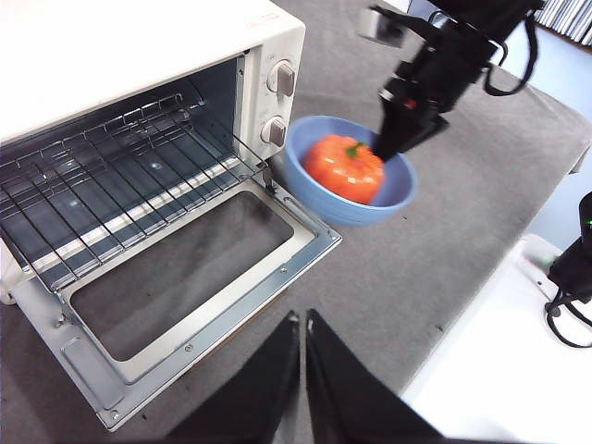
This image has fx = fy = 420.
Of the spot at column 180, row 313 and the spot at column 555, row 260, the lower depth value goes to the spot at column 180, row 313.
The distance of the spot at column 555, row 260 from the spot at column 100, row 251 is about 0.563 meters.
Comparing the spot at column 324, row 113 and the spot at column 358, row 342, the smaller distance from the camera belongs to the spot at column 358, row 342.
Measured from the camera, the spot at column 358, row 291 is 0.496 meters away.
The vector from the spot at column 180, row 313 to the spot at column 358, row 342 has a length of 0.192 meters.
